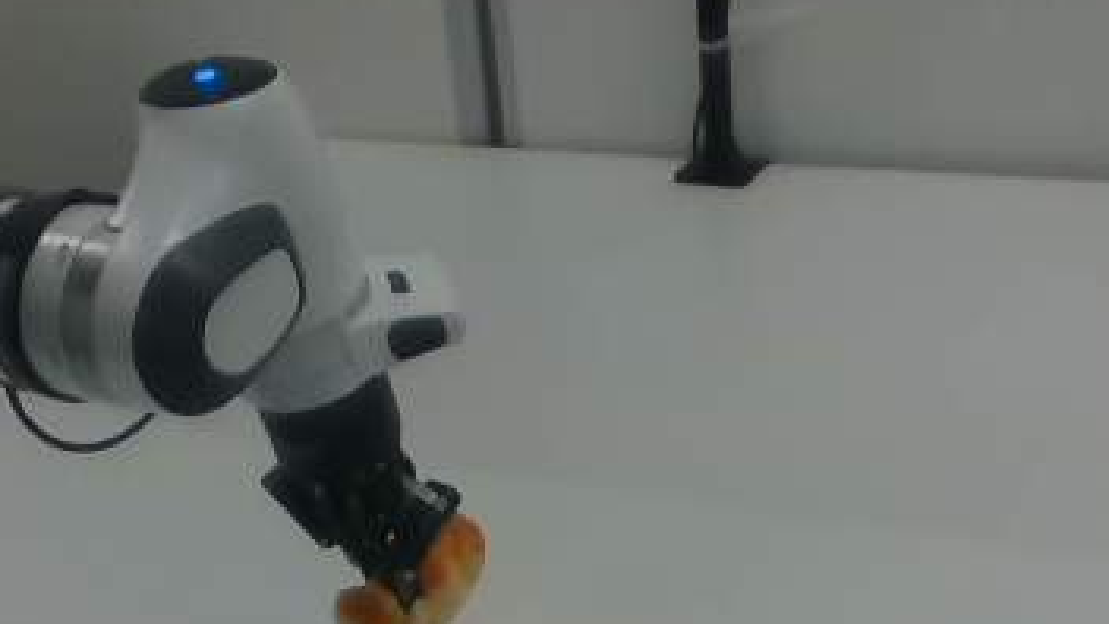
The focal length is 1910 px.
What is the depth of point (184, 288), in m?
0.883
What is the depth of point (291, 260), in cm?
93.0
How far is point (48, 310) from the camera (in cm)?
90.6
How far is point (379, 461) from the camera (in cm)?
105.7
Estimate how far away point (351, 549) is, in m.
1.134
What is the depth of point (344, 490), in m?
1.094
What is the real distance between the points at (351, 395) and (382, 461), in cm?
4.6
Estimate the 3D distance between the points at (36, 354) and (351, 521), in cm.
25.5
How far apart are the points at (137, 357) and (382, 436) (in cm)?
20.0
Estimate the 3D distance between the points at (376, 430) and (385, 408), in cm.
1.4
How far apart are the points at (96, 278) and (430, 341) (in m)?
0.200
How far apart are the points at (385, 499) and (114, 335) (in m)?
0.237
